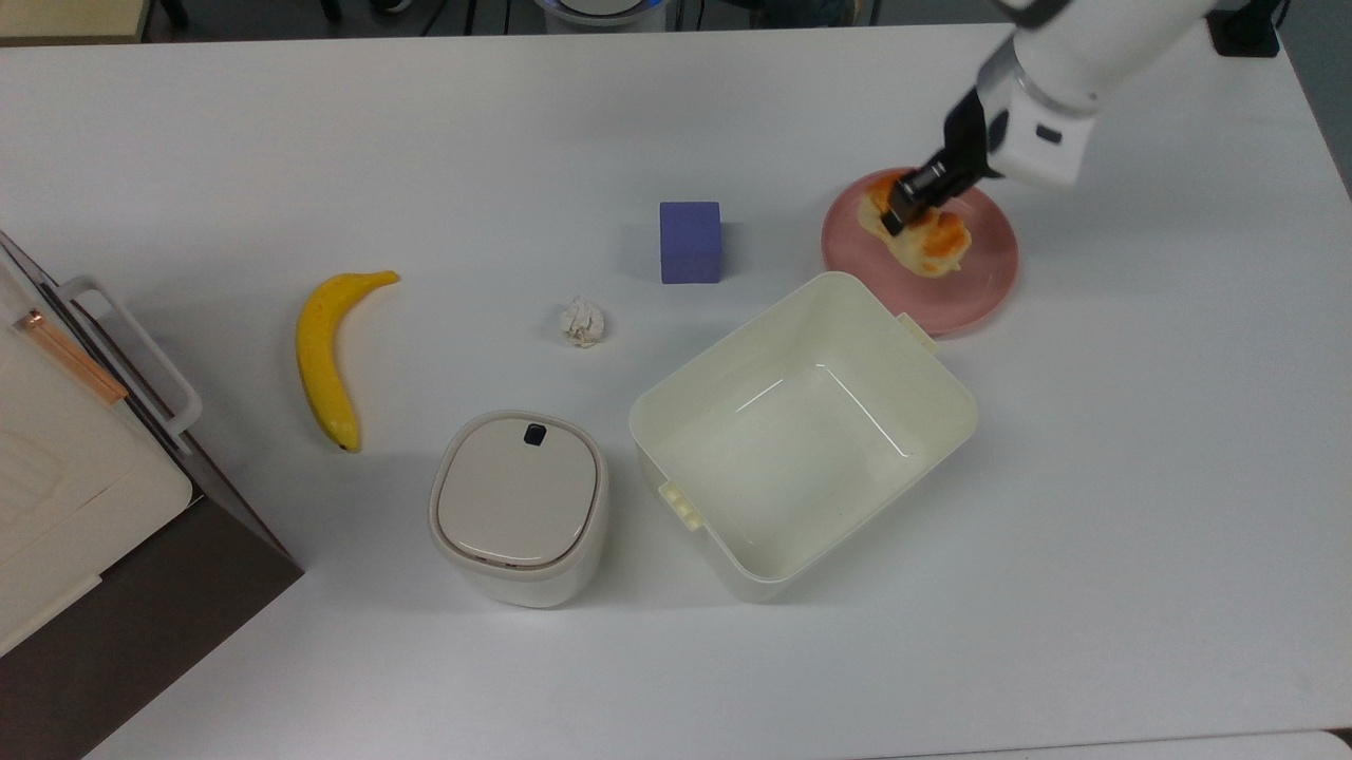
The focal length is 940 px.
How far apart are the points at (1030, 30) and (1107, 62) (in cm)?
6.0
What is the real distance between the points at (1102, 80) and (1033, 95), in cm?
4.6
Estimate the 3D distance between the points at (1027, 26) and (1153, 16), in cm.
8.8
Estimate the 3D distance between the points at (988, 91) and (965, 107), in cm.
3.6
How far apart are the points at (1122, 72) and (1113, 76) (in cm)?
0.8
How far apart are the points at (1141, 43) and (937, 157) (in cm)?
18.8
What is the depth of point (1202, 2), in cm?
59.4
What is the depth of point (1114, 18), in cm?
61.2
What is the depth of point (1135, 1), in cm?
59.8
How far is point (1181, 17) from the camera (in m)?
0.600
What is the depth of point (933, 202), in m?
0.824
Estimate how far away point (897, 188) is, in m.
0.799
